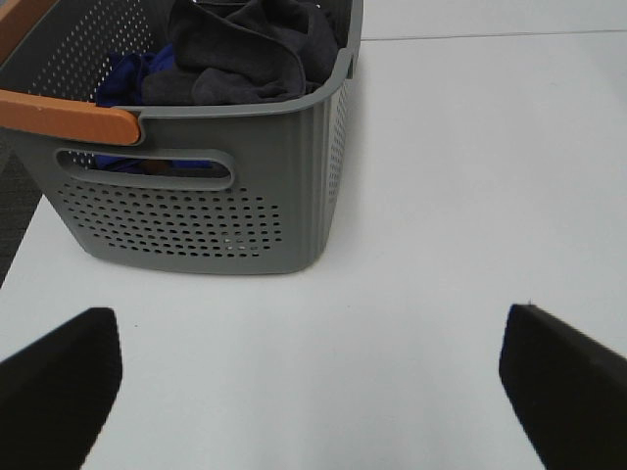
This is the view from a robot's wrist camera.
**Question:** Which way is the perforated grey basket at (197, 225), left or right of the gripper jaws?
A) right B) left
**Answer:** B)

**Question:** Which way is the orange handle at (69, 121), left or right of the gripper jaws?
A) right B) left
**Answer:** B)

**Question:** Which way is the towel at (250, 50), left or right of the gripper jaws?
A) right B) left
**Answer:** B)

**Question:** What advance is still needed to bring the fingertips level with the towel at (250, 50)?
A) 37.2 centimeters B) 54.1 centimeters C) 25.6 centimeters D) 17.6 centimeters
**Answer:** A)

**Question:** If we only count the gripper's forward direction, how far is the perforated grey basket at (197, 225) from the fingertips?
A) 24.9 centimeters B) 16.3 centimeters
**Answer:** A)

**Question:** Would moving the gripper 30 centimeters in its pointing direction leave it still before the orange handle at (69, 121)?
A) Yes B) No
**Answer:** B)

